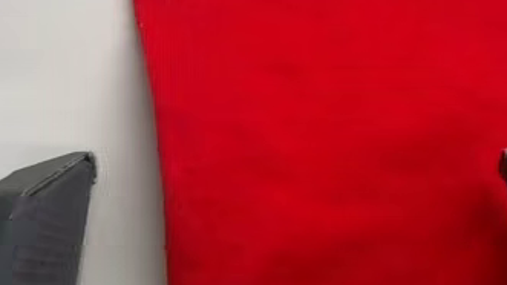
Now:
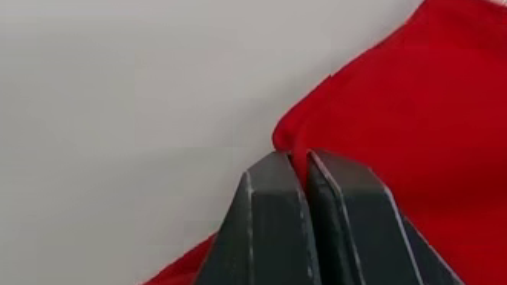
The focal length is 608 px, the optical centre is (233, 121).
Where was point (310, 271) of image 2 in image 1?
on the gripper
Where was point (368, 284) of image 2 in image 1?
on the gripper
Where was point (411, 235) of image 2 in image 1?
on the gripper
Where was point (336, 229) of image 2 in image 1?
on the gripper
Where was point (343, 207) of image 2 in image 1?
on the gripper
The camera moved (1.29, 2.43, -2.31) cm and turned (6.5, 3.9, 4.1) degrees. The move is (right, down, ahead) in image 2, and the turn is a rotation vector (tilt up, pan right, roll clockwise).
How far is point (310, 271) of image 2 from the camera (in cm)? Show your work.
Match in image 1: it moves with the camera, so can't triangulate
Depth by eye ≈ 6.2 cm
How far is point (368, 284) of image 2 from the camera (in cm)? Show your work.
Match in image 1: it moves with the camera, so can't triangulate
Depth by eye ≈ 6.2 cm
